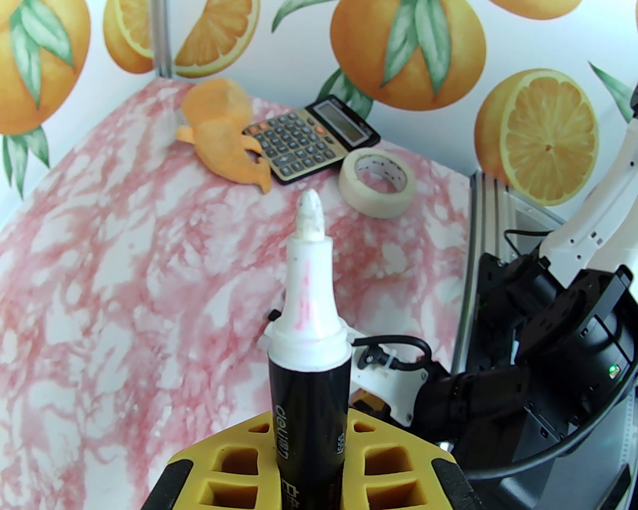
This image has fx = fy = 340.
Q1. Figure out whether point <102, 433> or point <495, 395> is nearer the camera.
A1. point <495, 395>

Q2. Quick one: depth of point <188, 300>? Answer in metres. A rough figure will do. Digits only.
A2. 0.37

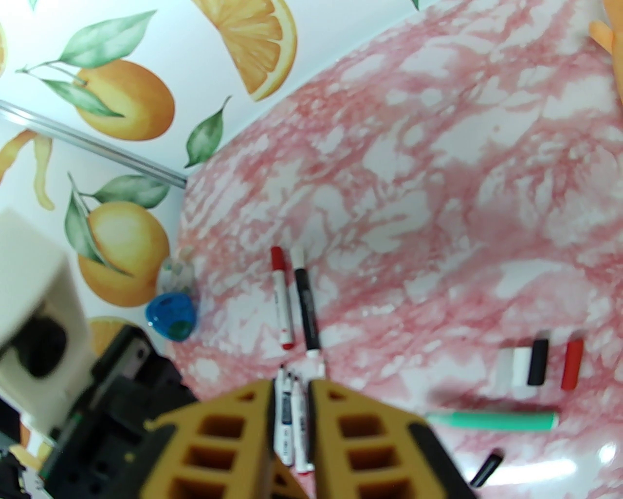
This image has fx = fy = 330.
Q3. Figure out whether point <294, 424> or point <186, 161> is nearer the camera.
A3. point <294, 424>

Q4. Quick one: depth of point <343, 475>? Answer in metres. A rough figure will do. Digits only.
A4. 0.04

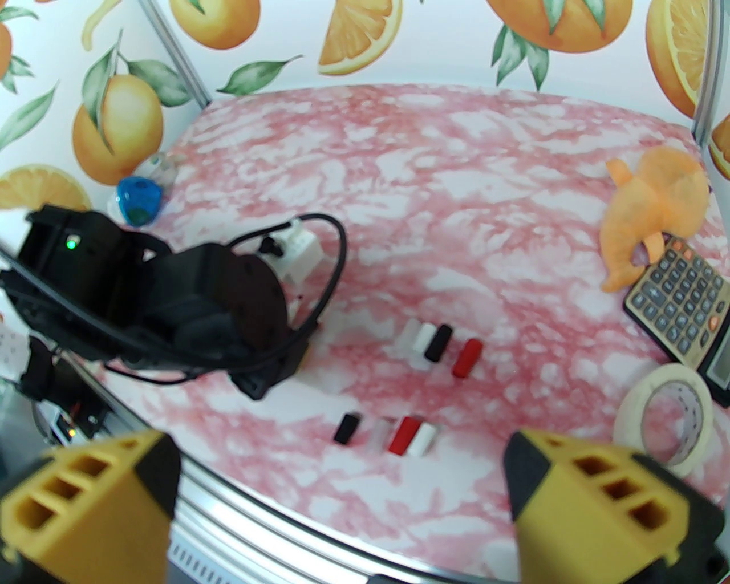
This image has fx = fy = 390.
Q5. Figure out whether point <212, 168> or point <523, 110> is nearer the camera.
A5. point <523, 110>

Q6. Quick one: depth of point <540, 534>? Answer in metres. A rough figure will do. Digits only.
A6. 0.06

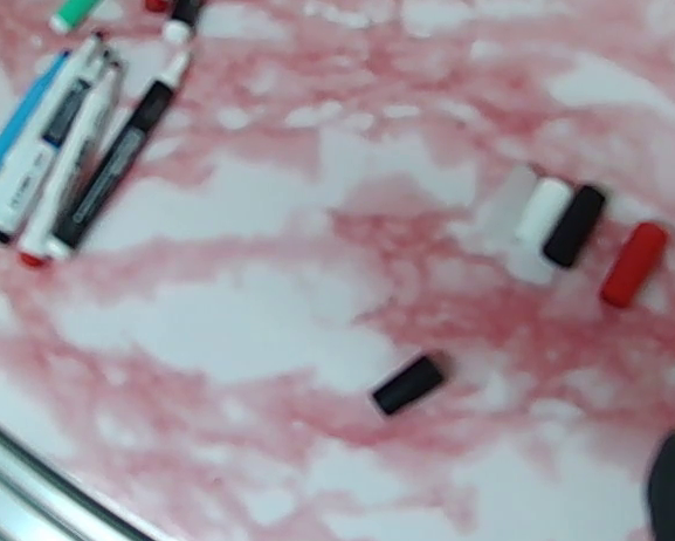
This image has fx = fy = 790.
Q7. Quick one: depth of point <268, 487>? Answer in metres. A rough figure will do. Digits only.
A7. 0.35

